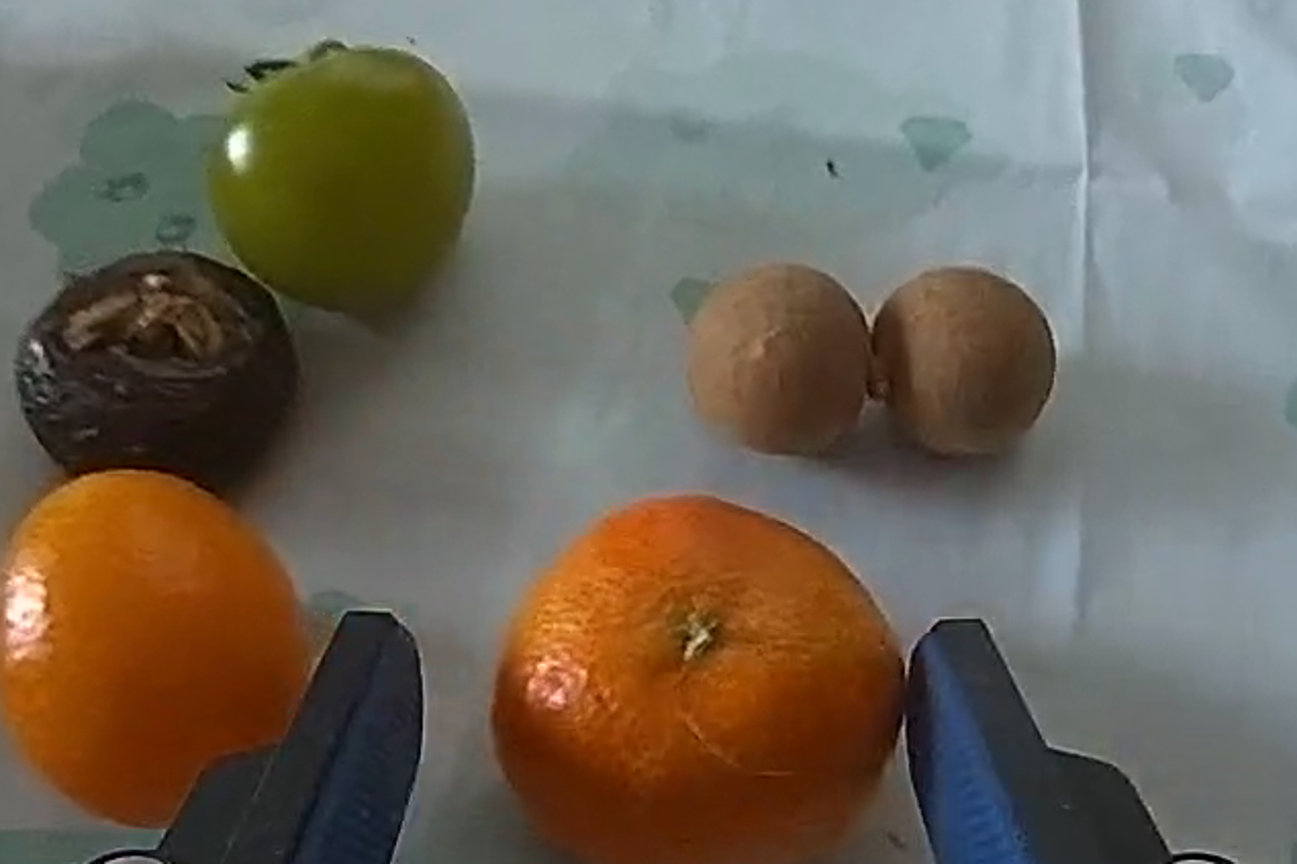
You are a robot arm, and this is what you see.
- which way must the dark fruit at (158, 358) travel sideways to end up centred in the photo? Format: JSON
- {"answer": "right"}
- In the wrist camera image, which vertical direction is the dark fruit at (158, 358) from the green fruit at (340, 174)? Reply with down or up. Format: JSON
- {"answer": "down"}
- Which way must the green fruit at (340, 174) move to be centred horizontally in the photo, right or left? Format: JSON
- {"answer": "right"}
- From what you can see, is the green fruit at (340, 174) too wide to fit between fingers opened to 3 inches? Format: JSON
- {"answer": false}
